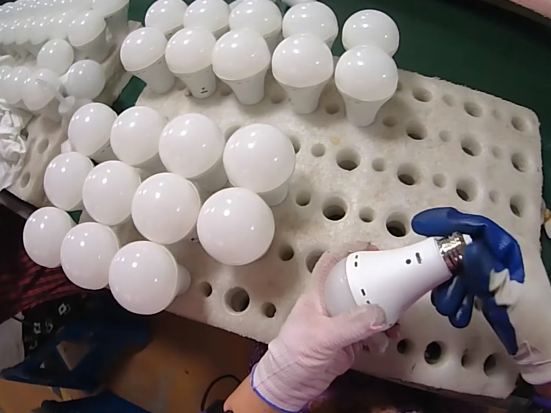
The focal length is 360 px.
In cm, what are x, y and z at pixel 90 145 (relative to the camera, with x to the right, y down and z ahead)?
(-21.4, -7.2, 37.4)

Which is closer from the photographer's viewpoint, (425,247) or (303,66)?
(425,247)

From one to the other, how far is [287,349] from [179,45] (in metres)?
0.346

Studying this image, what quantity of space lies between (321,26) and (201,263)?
0.297 meters

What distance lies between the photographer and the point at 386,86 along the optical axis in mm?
340

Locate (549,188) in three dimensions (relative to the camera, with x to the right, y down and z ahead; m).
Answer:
(0.401, -0.033, 0.419)

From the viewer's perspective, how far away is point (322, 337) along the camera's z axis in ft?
0.800

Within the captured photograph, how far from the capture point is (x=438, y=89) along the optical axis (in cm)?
41.3

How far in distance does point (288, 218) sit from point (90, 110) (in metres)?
0.267

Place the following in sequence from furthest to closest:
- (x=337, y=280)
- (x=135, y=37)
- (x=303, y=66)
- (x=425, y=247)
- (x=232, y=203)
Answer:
(x=135, y=37) > (x=303, y=66) > (x=232, y=203) > (x=337, y=280) > (x=425, y=247)

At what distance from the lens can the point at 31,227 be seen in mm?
327

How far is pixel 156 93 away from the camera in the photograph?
1.555 feet

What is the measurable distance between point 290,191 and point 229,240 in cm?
11.5

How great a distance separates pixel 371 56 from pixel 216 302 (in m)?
0.300

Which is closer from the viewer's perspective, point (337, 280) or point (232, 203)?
point (337, 280)

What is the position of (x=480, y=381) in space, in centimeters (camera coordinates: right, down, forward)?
(20.5, 17.7, 28.9)

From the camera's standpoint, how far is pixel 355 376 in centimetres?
42.6

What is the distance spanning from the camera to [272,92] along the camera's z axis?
0.440 m

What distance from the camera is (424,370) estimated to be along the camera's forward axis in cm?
30.2

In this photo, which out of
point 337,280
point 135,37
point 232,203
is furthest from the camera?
point 135,37

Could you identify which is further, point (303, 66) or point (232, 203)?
point (303, 66)

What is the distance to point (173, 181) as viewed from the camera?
12.77 inches

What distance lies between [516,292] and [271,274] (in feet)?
0.757
